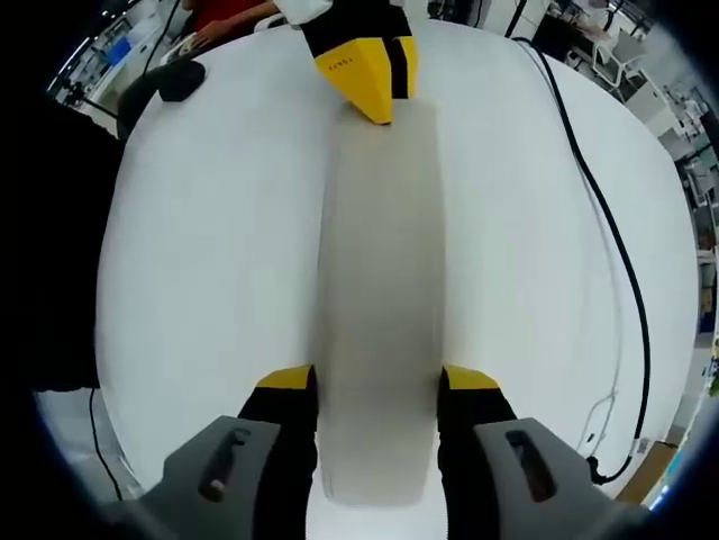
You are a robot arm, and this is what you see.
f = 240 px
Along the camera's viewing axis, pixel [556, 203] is 13.4 cm out.
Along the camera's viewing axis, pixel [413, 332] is 9.9 cm out.
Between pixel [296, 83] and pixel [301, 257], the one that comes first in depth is pixel [301, 257].
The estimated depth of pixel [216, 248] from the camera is 13.2 cm.
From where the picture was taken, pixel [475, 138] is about 14.2 cm away.
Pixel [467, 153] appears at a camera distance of 14.0 cm.
